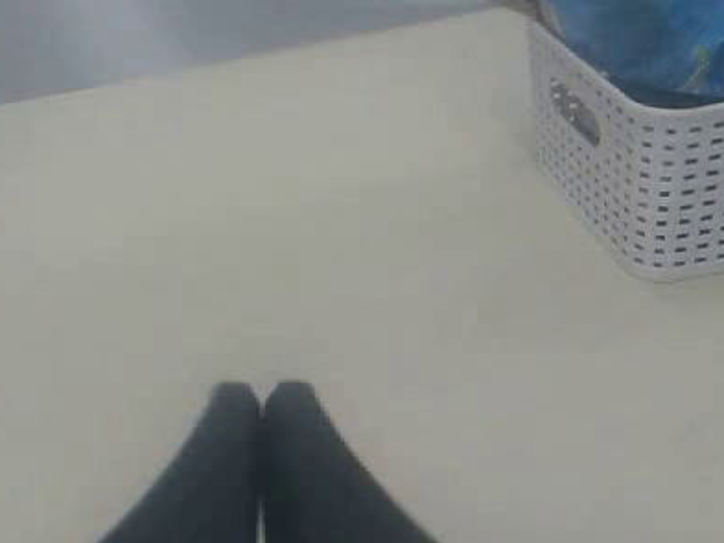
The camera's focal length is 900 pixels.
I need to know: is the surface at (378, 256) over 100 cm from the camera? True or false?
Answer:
False.
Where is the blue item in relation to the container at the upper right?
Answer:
The blue item is in the white perforated basket.
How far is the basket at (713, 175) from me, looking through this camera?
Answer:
From the viewpoint of this photo, the basket at (713, 175) is 40.1 cm away.
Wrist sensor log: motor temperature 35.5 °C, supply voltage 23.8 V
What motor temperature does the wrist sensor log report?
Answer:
35.5 °C
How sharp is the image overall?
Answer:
The image is somewhat soft and blurry, with little fine detail.
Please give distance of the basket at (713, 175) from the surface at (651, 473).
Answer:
The direct distance between the basket at (713, 175) and the surface at (651, 473) works out to 13.1 cm.
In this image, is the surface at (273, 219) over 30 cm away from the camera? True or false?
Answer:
True.
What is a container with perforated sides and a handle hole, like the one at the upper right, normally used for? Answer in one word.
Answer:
Storage
